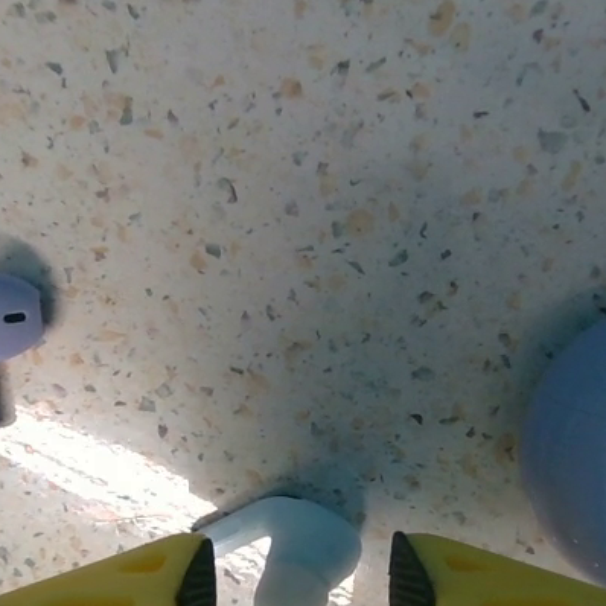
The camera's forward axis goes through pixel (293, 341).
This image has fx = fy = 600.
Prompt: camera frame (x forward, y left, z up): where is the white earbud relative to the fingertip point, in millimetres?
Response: (11, -2, 0)

